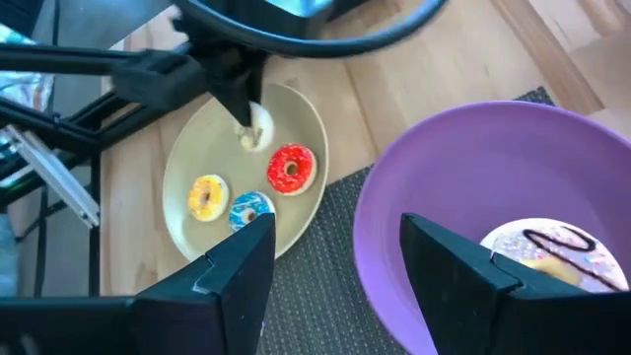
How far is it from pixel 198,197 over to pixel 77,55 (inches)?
roughly 7.4 in

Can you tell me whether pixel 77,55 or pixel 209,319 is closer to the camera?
pixel 209,319

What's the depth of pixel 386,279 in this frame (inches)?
roughly 9.7 in

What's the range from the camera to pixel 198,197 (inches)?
roughly 13.3 in

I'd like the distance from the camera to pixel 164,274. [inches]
roughly 14.0 in

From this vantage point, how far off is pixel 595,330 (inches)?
roughly 1.7 in

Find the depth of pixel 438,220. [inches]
roughly 9.9 in

